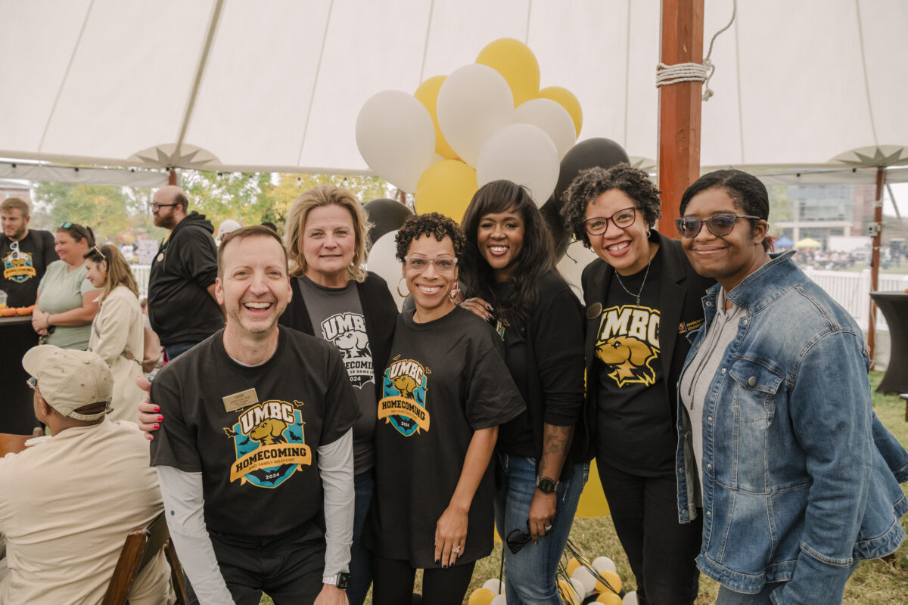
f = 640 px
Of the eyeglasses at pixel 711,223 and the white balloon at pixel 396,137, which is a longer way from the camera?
That's the white balloon.
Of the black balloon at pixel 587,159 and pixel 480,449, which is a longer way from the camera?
That's the black balloon at pixel 587,159.
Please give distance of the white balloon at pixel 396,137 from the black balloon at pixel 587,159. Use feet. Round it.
I'd say 2 ft.
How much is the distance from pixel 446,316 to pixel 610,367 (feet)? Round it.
The distance is about 1 ft.
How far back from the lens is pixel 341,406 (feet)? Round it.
4 ft.
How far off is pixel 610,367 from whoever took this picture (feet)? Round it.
Its depth is about 4 ft.
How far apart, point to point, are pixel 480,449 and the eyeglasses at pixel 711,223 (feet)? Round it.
That's roughly 2 ft.
